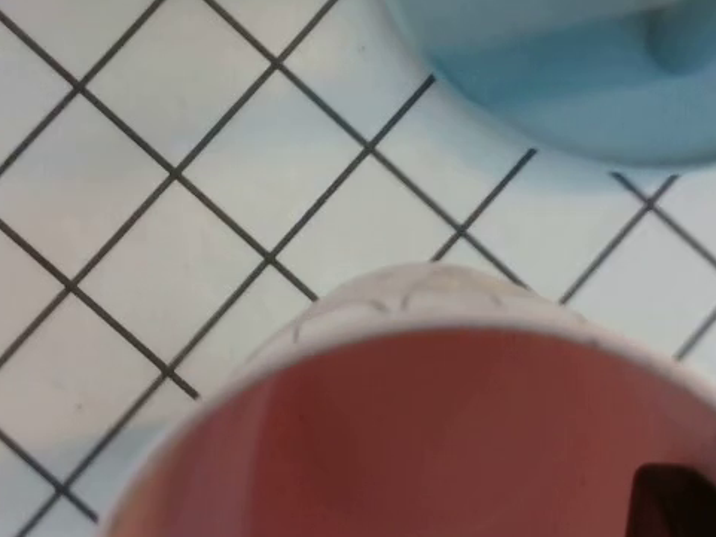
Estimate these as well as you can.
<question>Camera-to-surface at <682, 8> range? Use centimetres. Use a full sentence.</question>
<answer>The estimated depth of the surface at <682, 8> from the camera is 30.4 cm.</answer>
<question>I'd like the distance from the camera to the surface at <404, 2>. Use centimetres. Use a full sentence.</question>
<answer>The estimated depth of the surface at <404, 2> from the camera is 32.3 cm.</answer>
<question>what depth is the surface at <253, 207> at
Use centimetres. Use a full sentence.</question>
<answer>The image puts the surface at <253, 207> at a depth of 31.3 cm.</answer>
